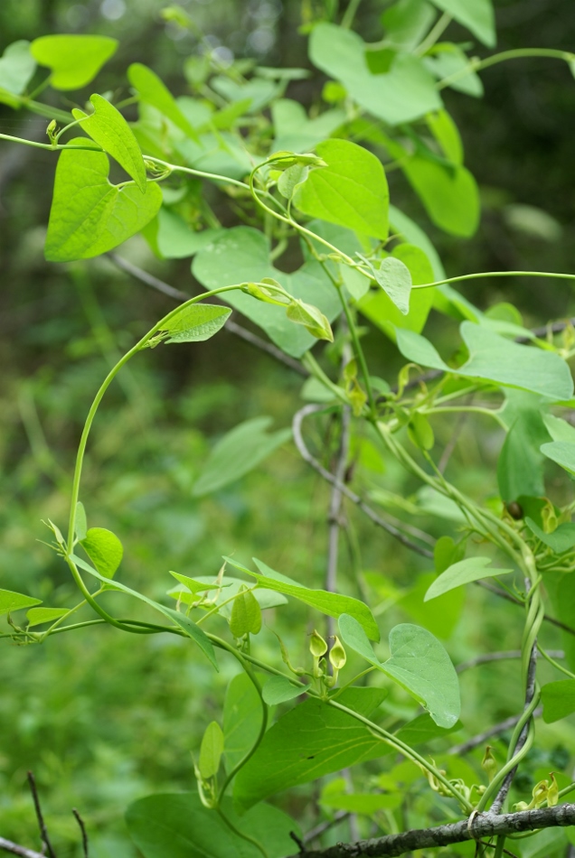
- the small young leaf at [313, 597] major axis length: 2.8 inches
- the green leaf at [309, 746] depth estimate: 17.2 inches
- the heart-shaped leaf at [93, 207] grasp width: 2.1 inches
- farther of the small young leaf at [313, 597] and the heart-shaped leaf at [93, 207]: the heart-shaped leaf
